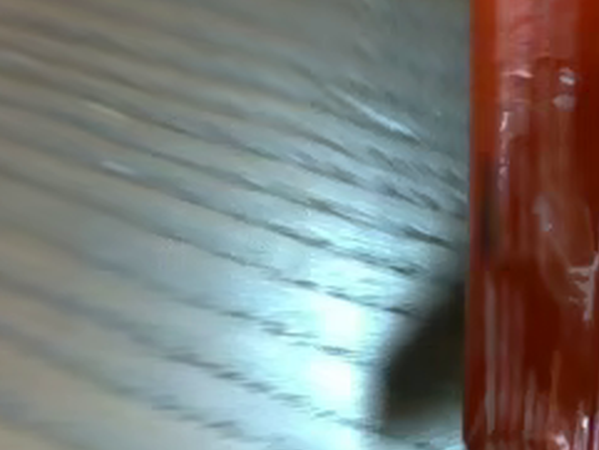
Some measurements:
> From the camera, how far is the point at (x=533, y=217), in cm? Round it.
It's roughly 9 cm from the lens.
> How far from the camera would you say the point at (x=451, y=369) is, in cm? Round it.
Close to 10 cm.
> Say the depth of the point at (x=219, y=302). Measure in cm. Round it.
Maybe 11 cm.
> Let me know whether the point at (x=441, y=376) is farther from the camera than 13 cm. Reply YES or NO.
NO.
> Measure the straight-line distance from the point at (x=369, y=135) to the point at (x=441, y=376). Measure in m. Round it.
Around 0.03 m.
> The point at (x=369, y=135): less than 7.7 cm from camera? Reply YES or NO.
NO.
